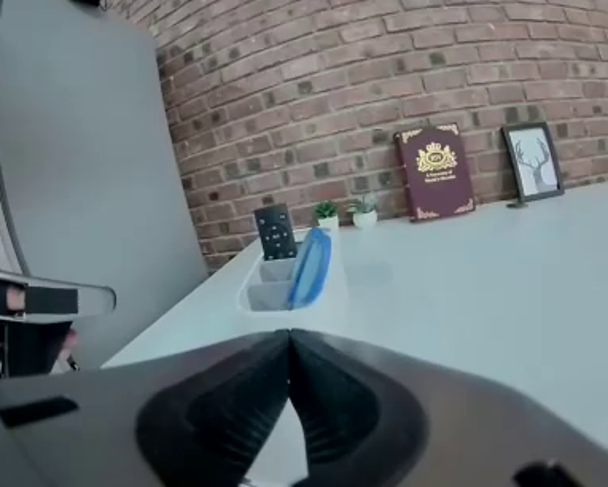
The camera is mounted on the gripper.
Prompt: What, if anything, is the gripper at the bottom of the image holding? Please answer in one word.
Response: Nothing

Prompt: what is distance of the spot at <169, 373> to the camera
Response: 6.4 centimeters

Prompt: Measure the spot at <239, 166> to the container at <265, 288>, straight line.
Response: 55.1 centimeters

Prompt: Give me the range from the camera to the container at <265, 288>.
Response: 25.4 centimeters

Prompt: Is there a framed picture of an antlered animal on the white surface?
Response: Yes, there is.

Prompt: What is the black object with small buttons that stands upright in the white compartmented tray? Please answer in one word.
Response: Remote

